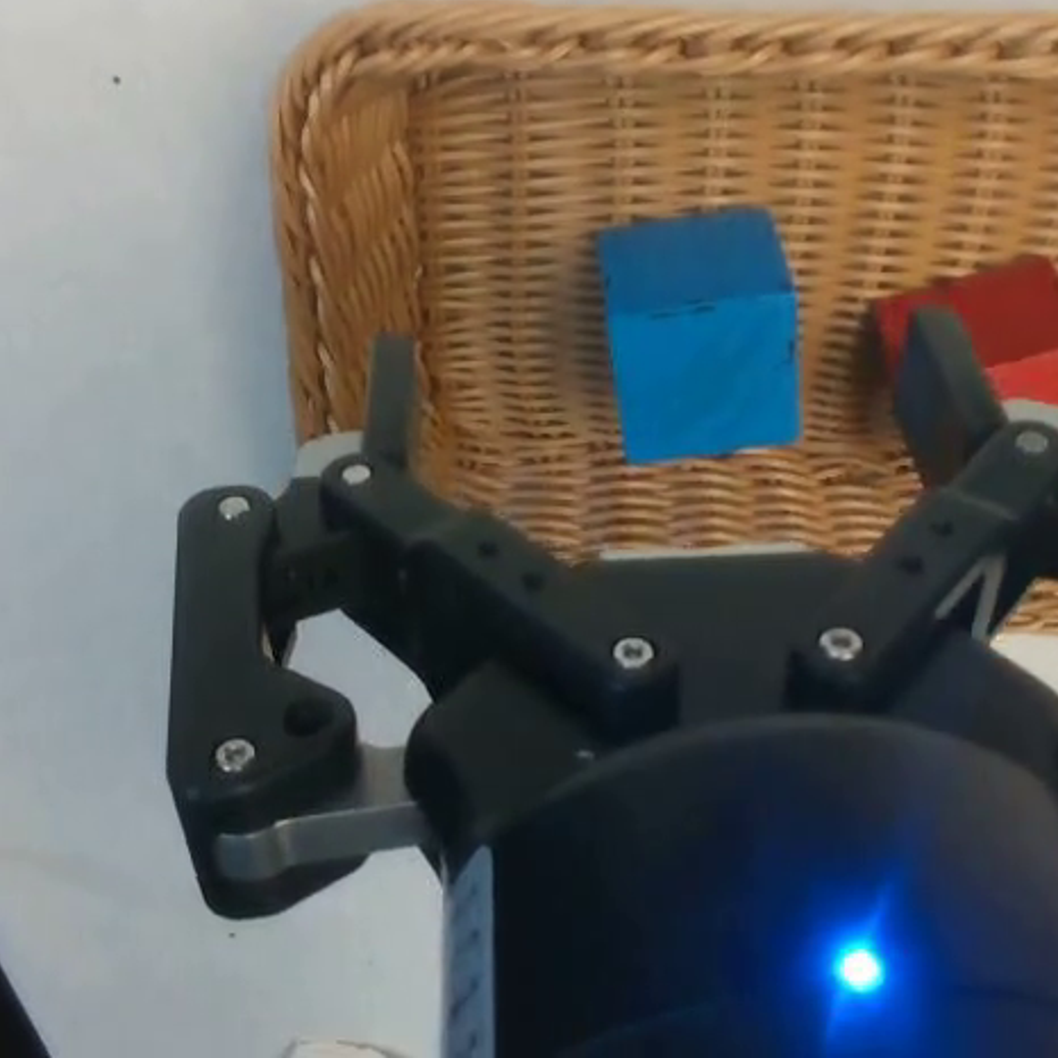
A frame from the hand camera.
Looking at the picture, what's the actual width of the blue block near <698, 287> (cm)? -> Maybe 4.8 cm.
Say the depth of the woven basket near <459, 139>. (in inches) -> Approximately 15.3 in.
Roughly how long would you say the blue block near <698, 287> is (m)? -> Around 0.067 m, longest side.
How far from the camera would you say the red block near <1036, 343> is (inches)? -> 14.9 in from the camera.
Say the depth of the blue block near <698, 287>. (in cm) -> Approximately 36.8 cm.
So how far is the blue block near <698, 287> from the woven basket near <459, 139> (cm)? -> About 8.1 cm apart.
